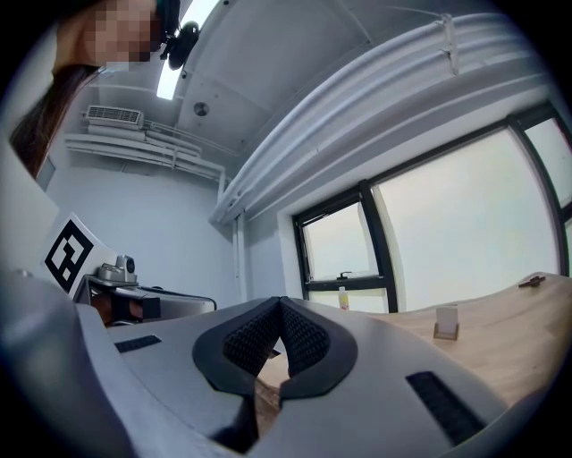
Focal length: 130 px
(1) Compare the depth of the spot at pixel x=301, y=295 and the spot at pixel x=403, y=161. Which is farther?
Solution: the spot at pixel x=301, y=295
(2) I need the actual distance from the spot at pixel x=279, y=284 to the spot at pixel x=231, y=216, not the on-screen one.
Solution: around 1.18 m
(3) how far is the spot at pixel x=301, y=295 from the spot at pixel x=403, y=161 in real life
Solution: around 1.66 m
